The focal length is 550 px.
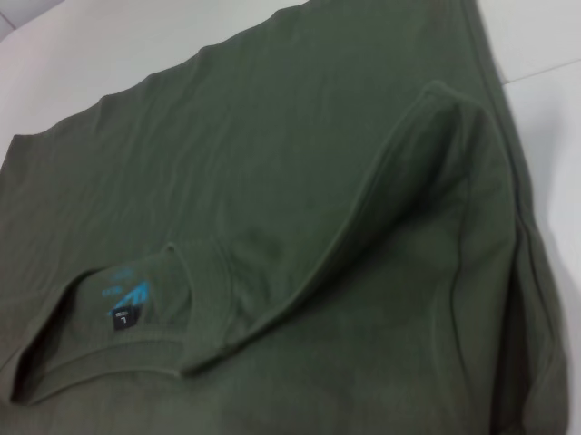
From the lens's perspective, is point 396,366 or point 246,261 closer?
point 396,366

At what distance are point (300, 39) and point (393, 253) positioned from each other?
259 mm

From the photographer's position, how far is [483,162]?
0.886 ft

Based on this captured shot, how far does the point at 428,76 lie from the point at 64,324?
0.960ft

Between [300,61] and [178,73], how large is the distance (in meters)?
0.161

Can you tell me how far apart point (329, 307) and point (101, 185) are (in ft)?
0.961

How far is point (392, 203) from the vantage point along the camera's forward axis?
0.893 ft

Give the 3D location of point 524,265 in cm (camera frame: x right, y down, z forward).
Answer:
(9.6, 1.9, 23.4)

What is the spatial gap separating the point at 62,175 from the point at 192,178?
19.4 cm

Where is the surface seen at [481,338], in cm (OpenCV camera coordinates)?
(7.4, 4.8, 22.1)

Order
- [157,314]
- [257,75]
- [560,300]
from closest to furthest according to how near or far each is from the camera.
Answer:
[560,300], [157,314], [257,75]

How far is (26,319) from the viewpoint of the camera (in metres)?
0.409

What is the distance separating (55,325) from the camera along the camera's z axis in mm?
385

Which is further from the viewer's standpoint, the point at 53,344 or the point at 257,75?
the point at 257,75

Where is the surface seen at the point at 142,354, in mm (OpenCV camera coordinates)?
(-89, 78, 319)

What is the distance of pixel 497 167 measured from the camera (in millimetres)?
268

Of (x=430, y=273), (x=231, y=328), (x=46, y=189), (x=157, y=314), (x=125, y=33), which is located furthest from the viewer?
(x=125, y=33)

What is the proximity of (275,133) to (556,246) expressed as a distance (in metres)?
0.215

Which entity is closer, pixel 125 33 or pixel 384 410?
pixel 384 410

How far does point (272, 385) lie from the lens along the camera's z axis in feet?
0.827

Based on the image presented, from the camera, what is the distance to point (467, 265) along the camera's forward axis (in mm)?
246

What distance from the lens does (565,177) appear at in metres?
0.255

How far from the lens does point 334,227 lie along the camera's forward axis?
0.301 m
